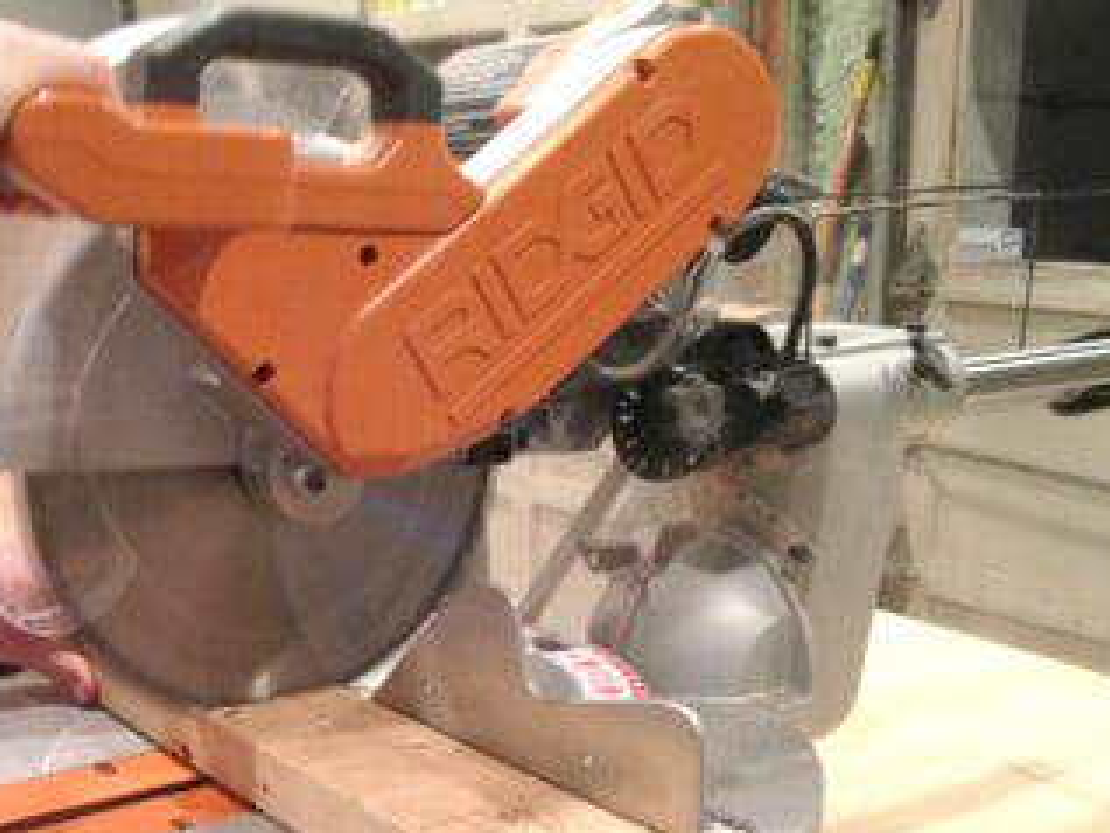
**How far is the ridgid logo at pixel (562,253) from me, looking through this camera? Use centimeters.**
143.4 cm, roughly.

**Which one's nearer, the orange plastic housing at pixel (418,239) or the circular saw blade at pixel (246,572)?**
The orange plastic housing is nearer the lens.

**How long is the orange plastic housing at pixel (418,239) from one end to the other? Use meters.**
Approximately 0.426 m.

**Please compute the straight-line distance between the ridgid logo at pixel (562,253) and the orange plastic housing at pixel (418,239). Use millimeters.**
Straight line: 99 mm.

